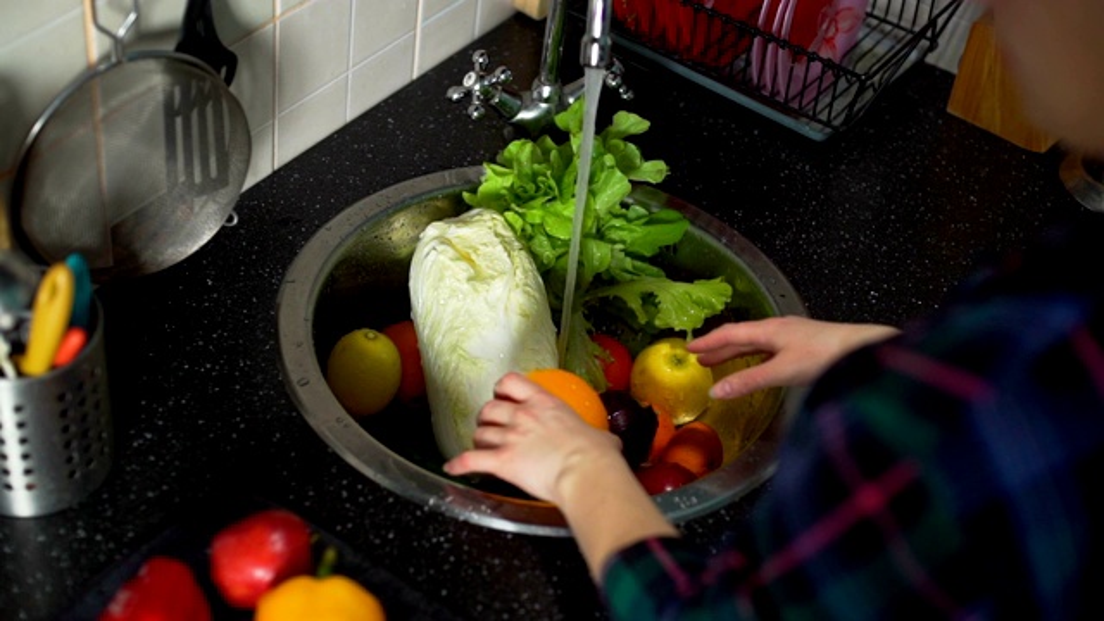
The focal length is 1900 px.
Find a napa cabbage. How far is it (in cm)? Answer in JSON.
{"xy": [475, 318], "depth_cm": 163.6}
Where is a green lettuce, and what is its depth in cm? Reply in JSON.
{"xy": [602, 238], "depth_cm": 175.1}
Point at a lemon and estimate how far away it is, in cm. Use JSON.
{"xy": [364, 371], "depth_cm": 164.2}
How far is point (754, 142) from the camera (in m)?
1.909
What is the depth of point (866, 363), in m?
1.129
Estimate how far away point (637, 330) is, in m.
1.797
